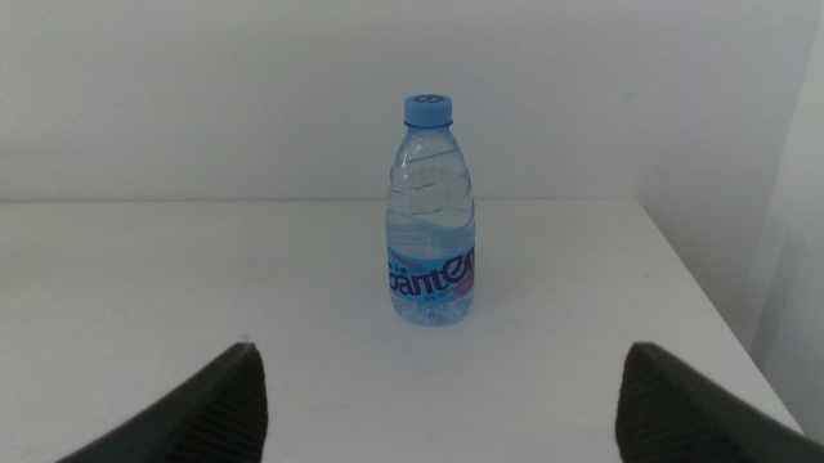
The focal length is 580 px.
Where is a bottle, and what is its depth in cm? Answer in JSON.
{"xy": [430, 203], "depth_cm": 40.0}
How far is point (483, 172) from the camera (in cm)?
63.6
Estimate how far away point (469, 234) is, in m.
0.42
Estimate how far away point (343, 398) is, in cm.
37.4
